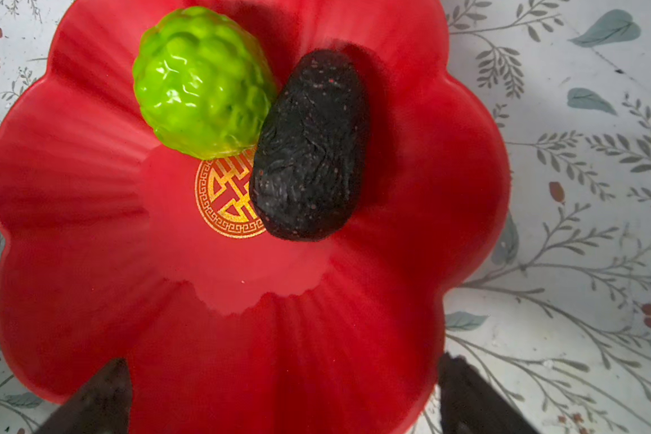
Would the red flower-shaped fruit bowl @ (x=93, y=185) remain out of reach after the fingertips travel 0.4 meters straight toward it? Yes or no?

No.

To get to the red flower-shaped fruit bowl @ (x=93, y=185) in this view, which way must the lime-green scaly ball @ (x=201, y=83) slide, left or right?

Left.

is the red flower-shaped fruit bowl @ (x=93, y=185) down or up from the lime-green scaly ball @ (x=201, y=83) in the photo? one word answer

Down.

